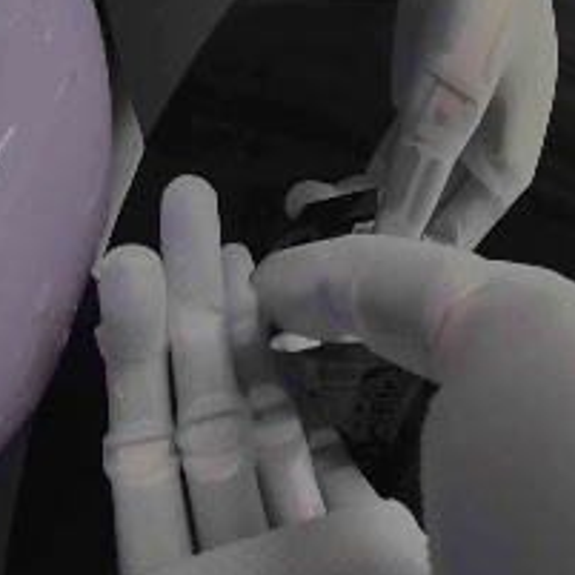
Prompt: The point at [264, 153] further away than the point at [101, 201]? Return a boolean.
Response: true

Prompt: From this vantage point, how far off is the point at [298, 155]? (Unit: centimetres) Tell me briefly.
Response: Roughly 85.9 cm.

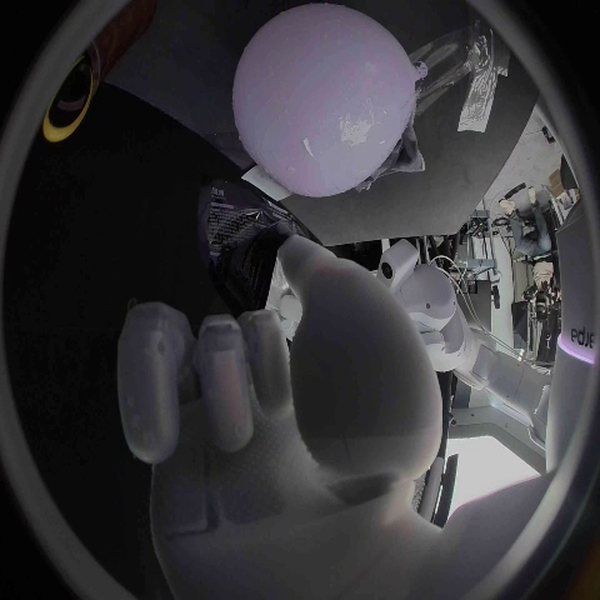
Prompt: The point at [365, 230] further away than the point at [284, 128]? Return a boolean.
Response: true

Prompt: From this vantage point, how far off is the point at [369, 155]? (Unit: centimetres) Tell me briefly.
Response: Roughly 11.5 cm.

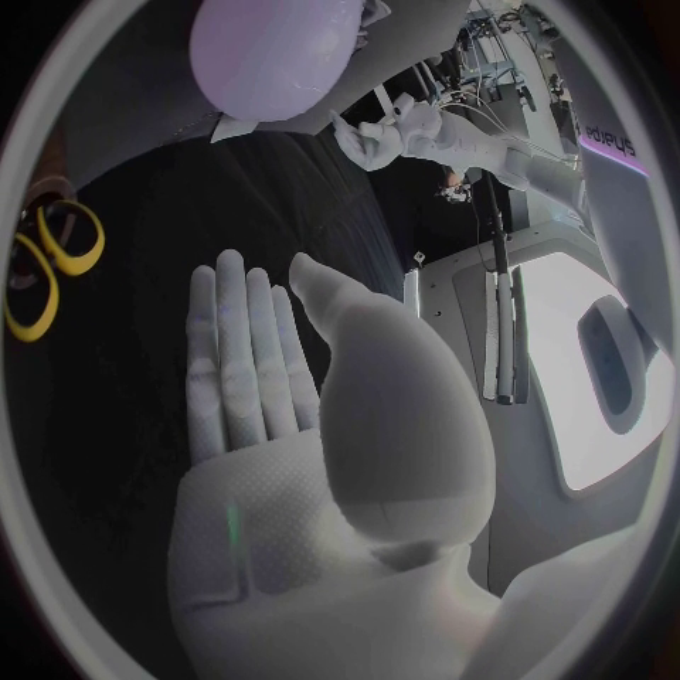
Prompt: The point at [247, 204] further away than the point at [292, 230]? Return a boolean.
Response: false

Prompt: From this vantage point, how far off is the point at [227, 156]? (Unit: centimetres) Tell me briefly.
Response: Roughly 61.4 cm.

